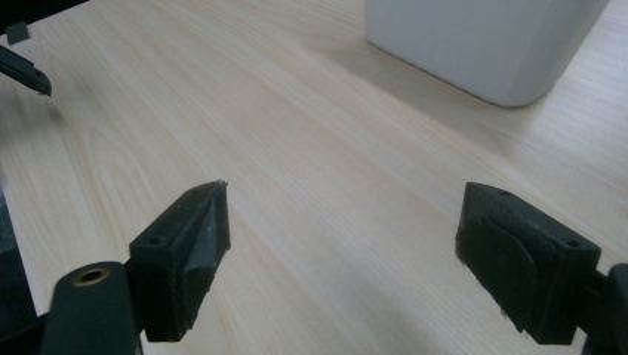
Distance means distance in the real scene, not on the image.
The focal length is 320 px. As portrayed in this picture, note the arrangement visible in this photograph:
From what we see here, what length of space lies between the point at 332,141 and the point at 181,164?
101 millimetres

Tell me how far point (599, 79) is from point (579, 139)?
64 millimetres

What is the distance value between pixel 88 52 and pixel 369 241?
1.075ft

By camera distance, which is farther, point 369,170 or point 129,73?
point 129,73

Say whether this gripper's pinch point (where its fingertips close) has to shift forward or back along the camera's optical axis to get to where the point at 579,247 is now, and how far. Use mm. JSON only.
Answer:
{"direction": "back", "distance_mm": 49}

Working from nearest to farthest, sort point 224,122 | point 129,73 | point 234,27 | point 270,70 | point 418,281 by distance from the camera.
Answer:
point 418,281
point 224,122
point 270,70
point 129,73
point 234,27

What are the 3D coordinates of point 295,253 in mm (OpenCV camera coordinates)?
(-9, 40, 169)

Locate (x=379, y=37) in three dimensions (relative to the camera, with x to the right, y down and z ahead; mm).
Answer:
(52, -110, 252)

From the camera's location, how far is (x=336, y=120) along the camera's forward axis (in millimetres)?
222

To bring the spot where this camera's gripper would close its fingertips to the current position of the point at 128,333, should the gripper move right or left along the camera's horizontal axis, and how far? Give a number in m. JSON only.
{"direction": "left", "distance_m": 0.037}

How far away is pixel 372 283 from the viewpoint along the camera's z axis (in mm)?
155

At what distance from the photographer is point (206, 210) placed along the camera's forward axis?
8.3cm

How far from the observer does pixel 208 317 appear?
0.505 ft

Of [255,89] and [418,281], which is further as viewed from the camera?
[255,89]

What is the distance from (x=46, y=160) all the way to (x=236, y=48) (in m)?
0.17

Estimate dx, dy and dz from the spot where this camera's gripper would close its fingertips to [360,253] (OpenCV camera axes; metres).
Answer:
(0.015, 0.033, 0.053)

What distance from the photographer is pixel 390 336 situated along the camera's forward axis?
0.14 meters

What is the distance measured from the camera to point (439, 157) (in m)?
0.20

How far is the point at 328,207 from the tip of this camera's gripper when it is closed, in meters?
0.07

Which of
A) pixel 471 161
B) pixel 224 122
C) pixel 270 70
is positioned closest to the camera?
pixel 471 161

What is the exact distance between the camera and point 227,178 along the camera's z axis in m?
0.20

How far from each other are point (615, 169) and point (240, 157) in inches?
8.59

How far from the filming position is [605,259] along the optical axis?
5.92 inches

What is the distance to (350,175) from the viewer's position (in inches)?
7.63

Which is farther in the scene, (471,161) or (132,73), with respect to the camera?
(132,73)

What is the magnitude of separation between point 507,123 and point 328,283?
15.3 centimetres

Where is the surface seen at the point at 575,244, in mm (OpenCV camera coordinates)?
(54, 14, 65)
